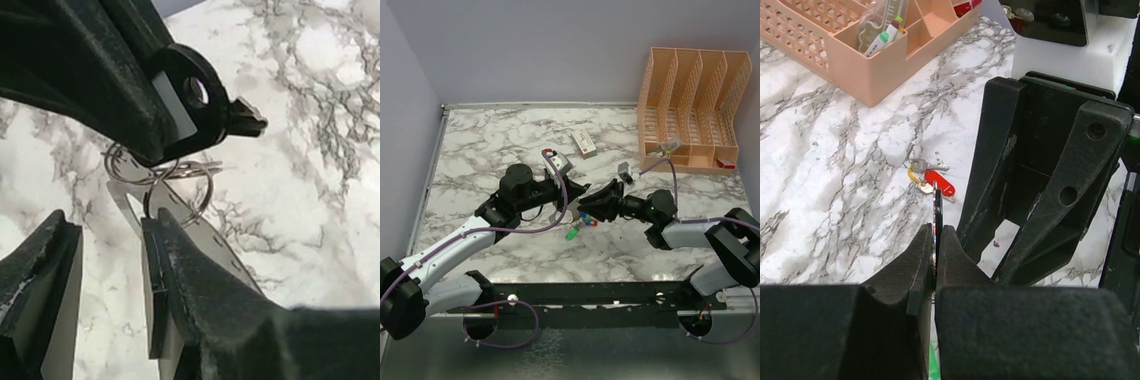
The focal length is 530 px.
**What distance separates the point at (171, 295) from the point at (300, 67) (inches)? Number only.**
17.3

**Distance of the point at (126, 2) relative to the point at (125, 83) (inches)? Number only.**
0.7

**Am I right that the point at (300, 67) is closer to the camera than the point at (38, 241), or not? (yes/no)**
no

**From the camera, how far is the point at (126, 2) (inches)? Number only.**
4.4

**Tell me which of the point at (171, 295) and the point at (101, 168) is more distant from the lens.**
point at (101, 168)

